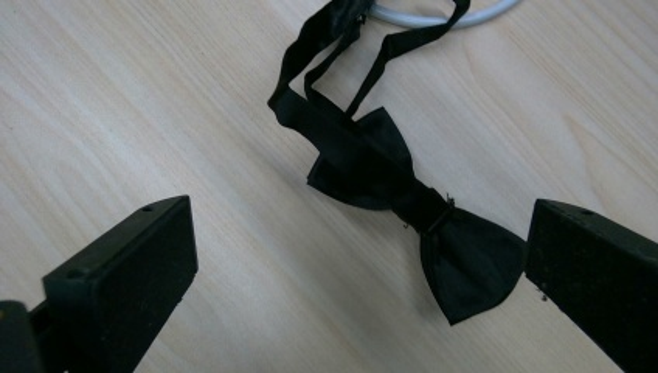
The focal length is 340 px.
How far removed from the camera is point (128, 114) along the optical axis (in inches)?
6.34

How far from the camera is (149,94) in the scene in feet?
0.532

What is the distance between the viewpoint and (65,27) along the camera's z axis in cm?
16.5

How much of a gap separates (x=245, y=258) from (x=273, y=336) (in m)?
0.038

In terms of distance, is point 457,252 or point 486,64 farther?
point 486,64

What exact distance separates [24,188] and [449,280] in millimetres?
200

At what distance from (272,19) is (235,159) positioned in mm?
72

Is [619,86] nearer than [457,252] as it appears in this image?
No

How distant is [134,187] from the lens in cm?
15.8

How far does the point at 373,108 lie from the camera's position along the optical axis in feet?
0.537

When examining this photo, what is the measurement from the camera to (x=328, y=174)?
0.153m

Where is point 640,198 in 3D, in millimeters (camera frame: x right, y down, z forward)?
(152, 6, 163)

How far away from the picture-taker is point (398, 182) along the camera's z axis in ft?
0.468

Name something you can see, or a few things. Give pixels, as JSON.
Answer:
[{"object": "black bow tie", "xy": [404, 193]}]

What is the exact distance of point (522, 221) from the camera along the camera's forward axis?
161 mm

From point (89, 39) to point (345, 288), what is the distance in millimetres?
174

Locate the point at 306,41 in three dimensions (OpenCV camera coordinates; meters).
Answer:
(-0.010, -0.068, 0.157)
